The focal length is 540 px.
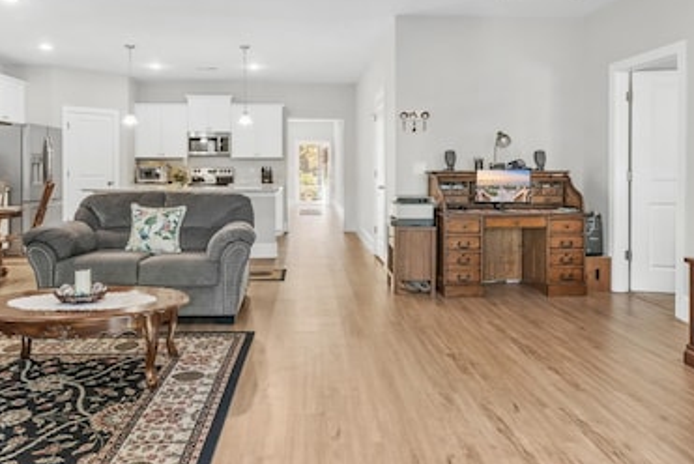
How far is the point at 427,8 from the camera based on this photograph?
5208mm

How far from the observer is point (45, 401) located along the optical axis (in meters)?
2.77

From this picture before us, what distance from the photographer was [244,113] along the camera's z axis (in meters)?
8.95

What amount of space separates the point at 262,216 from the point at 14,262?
3.23 meters

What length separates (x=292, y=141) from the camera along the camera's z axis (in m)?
12.2

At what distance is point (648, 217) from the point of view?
537 centimetres

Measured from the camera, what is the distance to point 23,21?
5419 mm

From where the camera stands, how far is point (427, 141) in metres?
5.64

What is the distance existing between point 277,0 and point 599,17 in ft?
10.7

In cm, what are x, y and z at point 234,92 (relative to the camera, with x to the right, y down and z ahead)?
(-203, -252, 936)

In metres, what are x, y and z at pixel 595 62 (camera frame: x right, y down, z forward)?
(2.56, -1.77, 5.58)

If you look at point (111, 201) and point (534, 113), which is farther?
point (534, 113)

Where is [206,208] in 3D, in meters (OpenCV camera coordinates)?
(-1.27, -0.22, 4.76)

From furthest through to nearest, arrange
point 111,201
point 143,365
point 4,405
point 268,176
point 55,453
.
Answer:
point 268,176 > point 111,201 > point 143,365 > point 4,405 > point 55,453

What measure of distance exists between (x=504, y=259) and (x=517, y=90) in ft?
5.84

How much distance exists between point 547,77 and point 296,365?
421 cm

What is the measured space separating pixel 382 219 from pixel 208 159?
425 cm

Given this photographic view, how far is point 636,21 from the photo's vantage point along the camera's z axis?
191 inches

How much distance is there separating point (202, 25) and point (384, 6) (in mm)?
2047

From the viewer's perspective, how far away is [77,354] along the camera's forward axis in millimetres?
3417

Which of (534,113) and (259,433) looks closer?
(259,433)

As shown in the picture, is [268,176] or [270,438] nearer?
[270,438]

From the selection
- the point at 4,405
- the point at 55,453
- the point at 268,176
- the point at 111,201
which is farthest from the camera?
the point at 268,176
